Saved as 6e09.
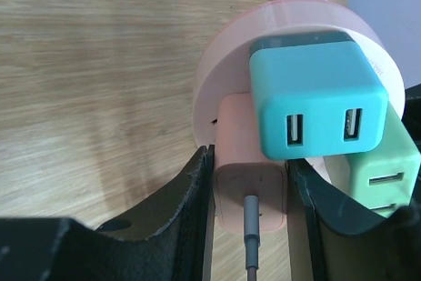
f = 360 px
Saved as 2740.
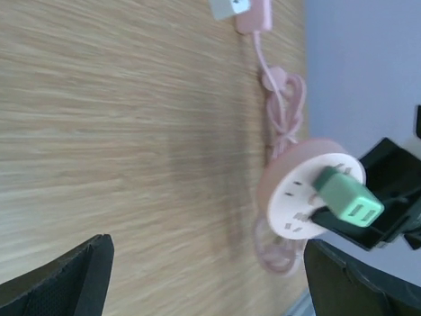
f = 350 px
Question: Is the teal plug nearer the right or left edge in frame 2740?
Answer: right

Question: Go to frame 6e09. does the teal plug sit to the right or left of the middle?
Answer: right

